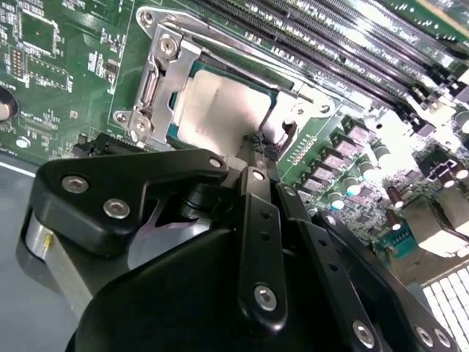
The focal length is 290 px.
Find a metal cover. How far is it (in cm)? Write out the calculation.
Pixel: (218, 110)
Edge pixels: (178, 98), (257, 130)
Size in pixels = sqrt((257 - 178)**2 + (130 - 98)**2) = 85 px
True size ~ 4.3 cm
Distance = focal length * true size / size in pixels = 290 * 4.3 / 85 = 14.7 cm
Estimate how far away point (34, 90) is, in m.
0.15
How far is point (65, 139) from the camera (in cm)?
17.4
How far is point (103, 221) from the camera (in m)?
0.07
